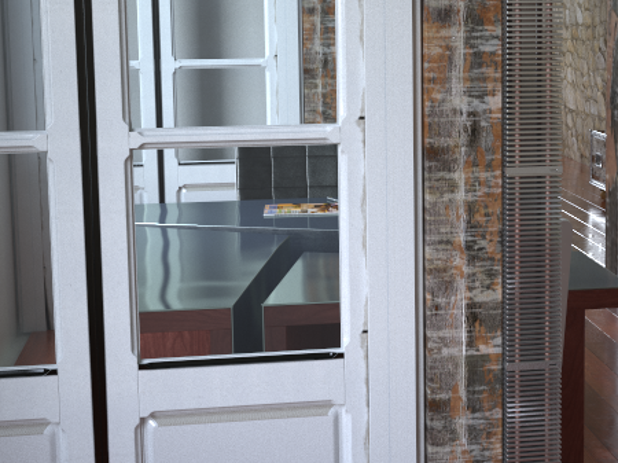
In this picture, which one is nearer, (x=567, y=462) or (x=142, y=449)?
(x=142, y=449)

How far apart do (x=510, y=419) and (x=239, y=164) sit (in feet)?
2.44

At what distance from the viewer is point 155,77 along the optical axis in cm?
233

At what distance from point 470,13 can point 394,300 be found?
585mm

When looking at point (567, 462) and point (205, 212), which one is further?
point (567, 462)

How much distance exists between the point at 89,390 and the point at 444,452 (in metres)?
0.71

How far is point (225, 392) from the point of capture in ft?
7.99

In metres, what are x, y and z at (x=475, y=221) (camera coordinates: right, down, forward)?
(0.33, -0.02, 2.39)

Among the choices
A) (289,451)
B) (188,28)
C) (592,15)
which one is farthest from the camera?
(592,15)

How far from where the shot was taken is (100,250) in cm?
237

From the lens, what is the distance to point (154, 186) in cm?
237

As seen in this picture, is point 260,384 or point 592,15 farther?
point 592,15

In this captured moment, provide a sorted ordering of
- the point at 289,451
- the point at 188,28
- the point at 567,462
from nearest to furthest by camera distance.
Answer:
the point at 188,28 → the point at 289,451 → the point at 567,462

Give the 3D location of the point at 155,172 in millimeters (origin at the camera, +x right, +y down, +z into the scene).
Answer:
(-291, -114, 2364)

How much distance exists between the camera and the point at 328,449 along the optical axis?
2.49 meters

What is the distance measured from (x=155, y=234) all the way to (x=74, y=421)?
1.29 ft

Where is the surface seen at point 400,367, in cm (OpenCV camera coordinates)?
(18, 27, 245)

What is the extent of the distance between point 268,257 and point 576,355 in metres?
1.59

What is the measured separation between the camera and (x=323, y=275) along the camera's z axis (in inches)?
95.5

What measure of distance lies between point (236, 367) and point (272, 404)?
0.11m

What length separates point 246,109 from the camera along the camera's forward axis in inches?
92.7

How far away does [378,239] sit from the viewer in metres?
2.39

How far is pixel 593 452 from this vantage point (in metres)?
3.84
